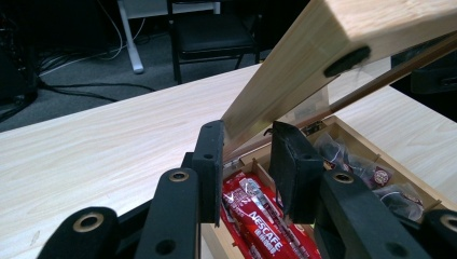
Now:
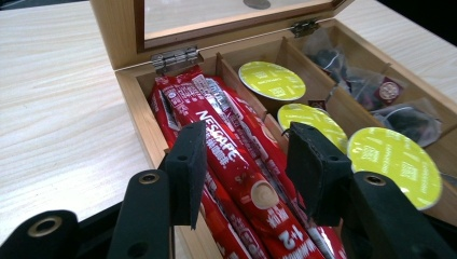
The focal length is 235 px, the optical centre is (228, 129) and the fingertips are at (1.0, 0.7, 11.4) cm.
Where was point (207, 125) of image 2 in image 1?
[257, 223]
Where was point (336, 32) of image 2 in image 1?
[337, 128]
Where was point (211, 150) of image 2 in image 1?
[263, 242]
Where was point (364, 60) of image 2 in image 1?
[360, 149]
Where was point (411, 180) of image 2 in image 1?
out of view
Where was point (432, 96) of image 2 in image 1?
[414, 182]
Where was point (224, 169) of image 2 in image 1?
[273, 257]
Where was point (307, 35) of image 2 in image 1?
[315, 132]
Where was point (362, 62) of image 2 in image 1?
[359, 150]
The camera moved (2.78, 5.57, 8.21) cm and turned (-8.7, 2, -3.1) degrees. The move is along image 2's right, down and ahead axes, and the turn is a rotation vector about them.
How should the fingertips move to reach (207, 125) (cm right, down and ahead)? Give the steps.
Match in image 1: (257, 223)
Lens distortion: small
Without the rotation = (257, 223) rotated by (8.7, -2, 3.1) degrees = (244, 185)
Shift in y = 185 - 125 = 60 px
Pixels from centre = 185 - 129 = 56 px
Depth = (focal length × move down - pixels from centre × move ahead) / shift = (235 × 5.57 - 56 × 8.21) / 60 = (1308.95 - 459.76) / 60 = 849.19 / 60 = 14.2 cm
Right of the camera = (x - centre x) × depth / focal length = (207 - 228) × 14.2 / 235 = -1.3 cm
Down from the camera = (y - centre y) × depth / focal length = (125 - 129) × 14.2 / 235 = -0.2 cm
From the fingertips = (right, down, depth) - fingertips = (-1.3, -0.2, 14.2) - (1.0, 0.7, 11.4) = (-2.3, -0.9, 2.8) cm
Is that point where the fingertips would close? no
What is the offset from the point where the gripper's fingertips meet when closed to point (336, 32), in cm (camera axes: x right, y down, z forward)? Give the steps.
Match in image 1: (337, 128)
Lens distortion: small
Without the rotation = (337, 128) rotated by (8.7, -2, 3.1) degrees = (329, 98)
Shift in y = 98 - 32 = 66 px
Pixels from centre = 98 - 129 = -31 px
Depth = (focal length × move down - pixels from centre × move ahead) / shift = (235 × 5.57 - (-31) × 8.21) / 66 = (1308.95 - (-254.51)) / 66 = 1563.46 / 66 = 23.7 cm
Right of the camera ≈ 11.0 cm
Down from the camera ≈ -9.8 cm
From the fingertips = (right, down, depth) - fingertips = (11.0, -9.8, 23.7) - (1.0, 0.7, 11.4) = (10.0, -10.5, 12.3) cm
Is that point where the fingertips would close? no
